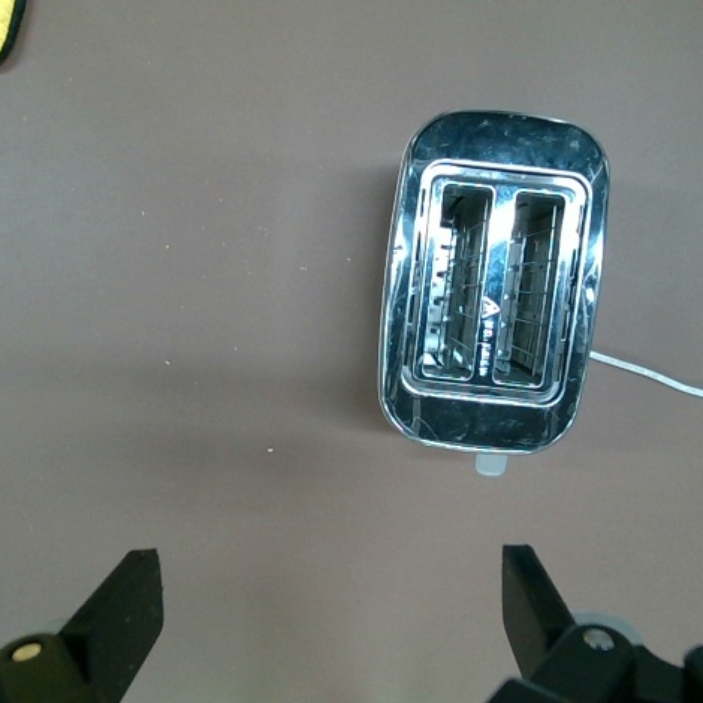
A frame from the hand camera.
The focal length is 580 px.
Along the gripper's pointing direction, the toaster near (494, 299) lies ahead of the fingertips by 26 cm.
Along its own axes, the gripper should go toward the toaster near (494, 299) by 10 cm to the right and 6 cm up.
